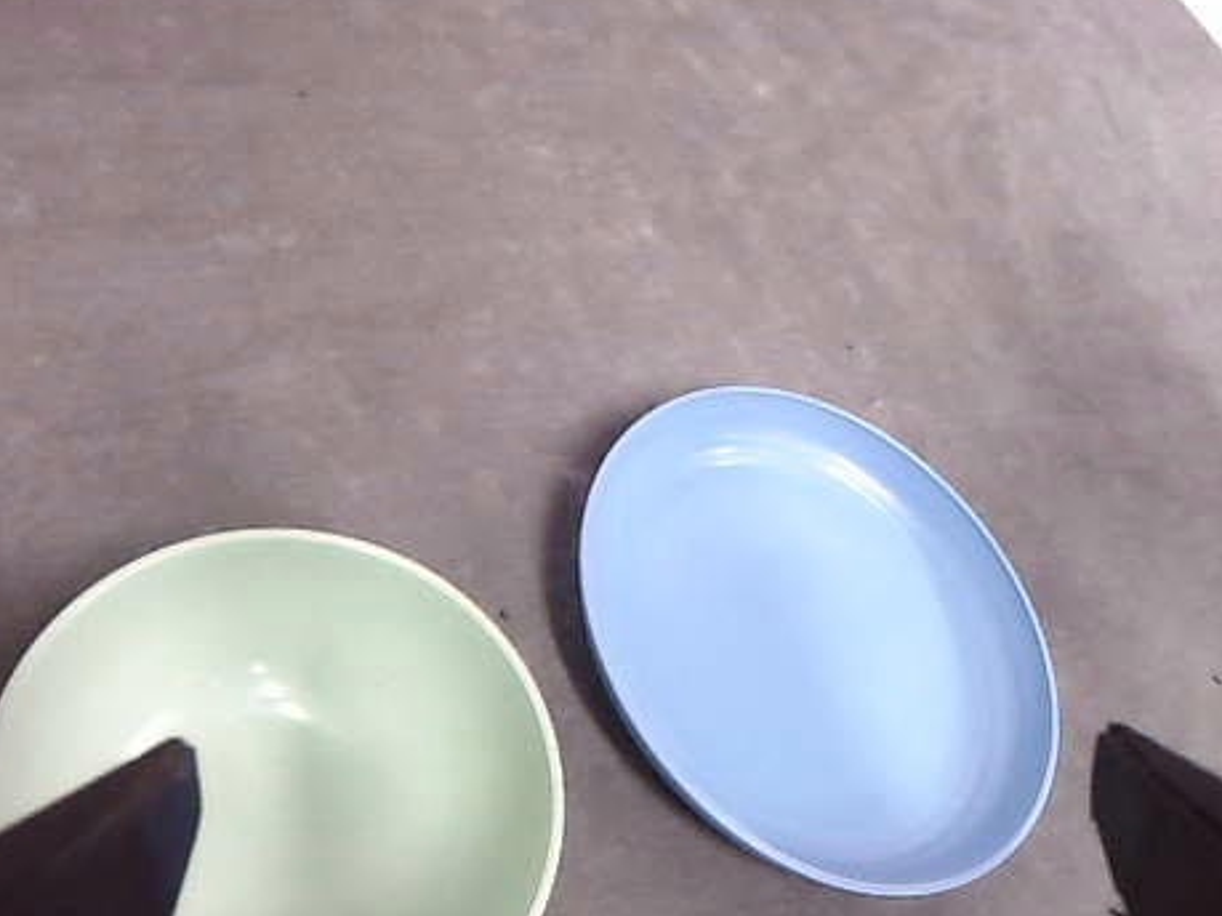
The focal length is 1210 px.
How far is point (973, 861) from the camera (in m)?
0.405
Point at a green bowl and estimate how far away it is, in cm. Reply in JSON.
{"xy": [368, 725], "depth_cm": 36.1}
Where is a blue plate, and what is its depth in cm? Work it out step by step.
Pixel: (818, 635)
Opposite edges: (639, 419), (995, 864)
Span in the image = sqrt((995 - 639)^2 + (864 - 419)^2) = 570 px
True span: about 19.6 cm
Depth = focal length * true span / span in the image = 1210 * 19.6 / 570 = 41.6 cm
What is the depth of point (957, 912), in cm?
42.1
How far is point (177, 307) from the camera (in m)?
0.413
